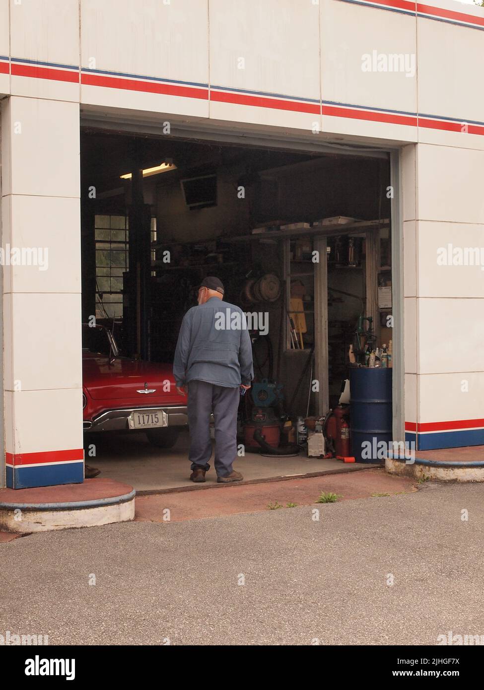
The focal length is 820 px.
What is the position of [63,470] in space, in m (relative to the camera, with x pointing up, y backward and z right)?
(-1.00, -6.53, -1.41)

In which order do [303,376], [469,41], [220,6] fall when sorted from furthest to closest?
1. [303,376]
2. [469,41]
3. [220,6]

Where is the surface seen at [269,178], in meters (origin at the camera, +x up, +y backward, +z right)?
(2.41, -11.93, 0.40)

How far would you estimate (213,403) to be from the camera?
25.7 ft

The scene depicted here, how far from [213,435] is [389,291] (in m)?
3.28

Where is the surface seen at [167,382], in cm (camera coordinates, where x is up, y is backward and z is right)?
(-40, -873, -79)

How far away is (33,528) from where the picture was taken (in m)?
5.95

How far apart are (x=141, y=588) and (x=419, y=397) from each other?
4396 mm

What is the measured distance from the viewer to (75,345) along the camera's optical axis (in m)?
6.59

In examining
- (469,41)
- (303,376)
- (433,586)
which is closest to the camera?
(433,586)

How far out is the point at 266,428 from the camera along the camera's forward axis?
9656 mm

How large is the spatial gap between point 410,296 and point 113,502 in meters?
3.93

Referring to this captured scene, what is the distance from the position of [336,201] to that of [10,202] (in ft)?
17.8

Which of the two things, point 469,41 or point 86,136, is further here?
point 86,136

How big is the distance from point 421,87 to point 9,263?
184 inches

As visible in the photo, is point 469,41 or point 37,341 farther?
point 469,41

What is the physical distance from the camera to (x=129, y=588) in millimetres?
4750

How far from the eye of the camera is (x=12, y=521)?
597 centimetres

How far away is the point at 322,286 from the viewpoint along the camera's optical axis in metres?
10.9

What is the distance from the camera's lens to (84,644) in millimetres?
3906

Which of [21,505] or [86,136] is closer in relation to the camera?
[21,505]

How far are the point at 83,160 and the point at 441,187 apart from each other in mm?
8157

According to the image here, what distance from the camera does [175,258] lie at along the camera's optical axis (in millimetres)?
13898
